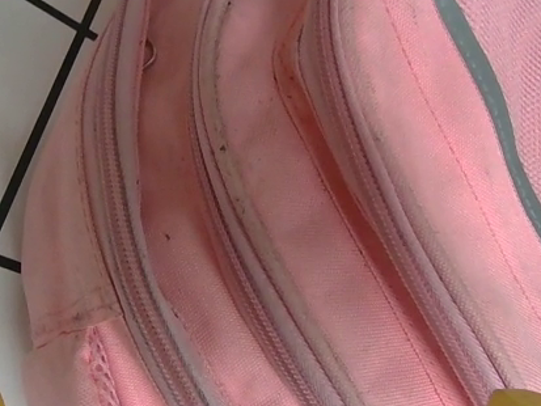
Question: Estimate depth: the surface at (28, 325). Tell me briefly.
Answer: Depth: 18.1 centimeters.

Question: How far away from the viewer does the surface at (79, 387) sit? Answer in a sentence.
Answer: It's 13.3 centimeters away.

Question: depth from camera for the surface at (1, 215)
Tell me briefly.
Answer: Looks like 18.2 centimeters.

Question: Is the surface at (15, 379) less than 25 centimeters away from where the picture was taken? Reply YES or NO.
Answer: YES

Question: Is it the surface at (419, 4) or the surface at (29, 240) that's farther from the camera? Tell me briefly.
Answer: The surface at (29, 240).

